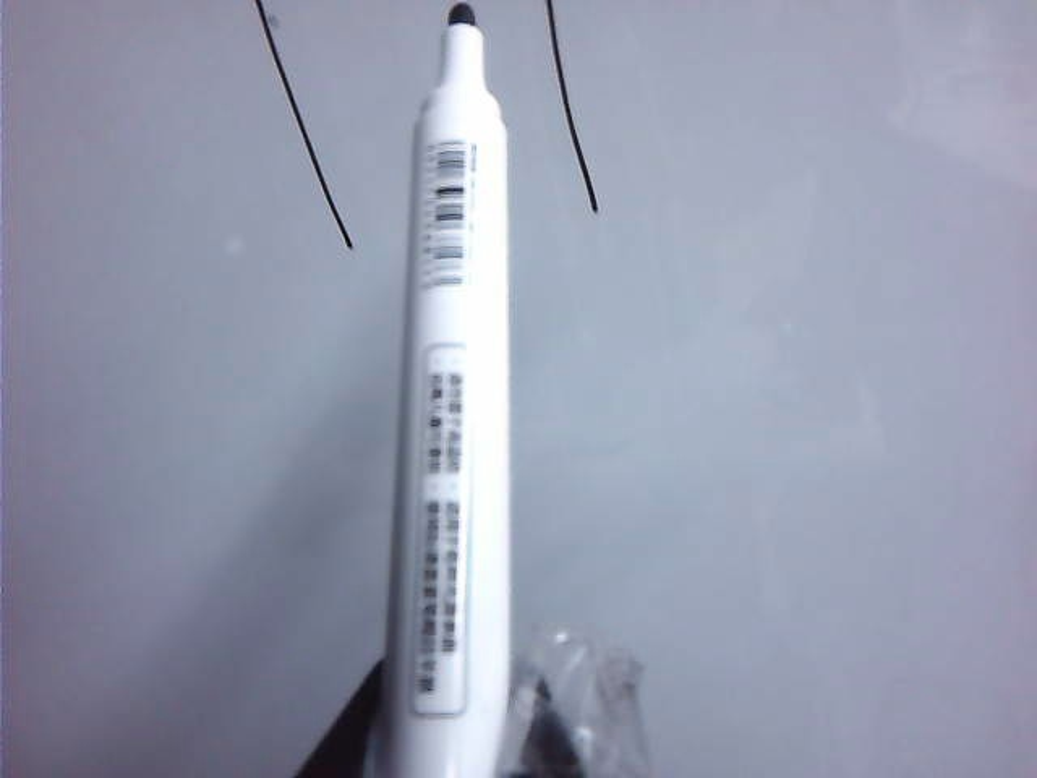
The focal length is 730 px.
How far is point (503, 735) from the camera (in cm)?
8.1
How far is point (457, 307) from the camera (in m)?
0.098
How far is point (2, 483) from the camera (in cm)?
28.1
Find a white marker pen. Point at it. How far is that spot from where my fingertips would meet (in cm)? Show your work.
Where the fingertips would meet: at (458, 673), depth ≈ 9.6 cm
White marker pen: at (444, 681), depth ≈ 8.1 cm
Forward = object depth − fingertip depth = 8.1 − 9.6 = -1.5 cm
Right of the fingertips ≈ 0.0 cm
Down from the fingertips ≈ -0.5 cm
Straight-line distance = √(forward² + right² + down²) = √((-1.5)² + 0.0² + (-0.5)²) = 1.6 cm
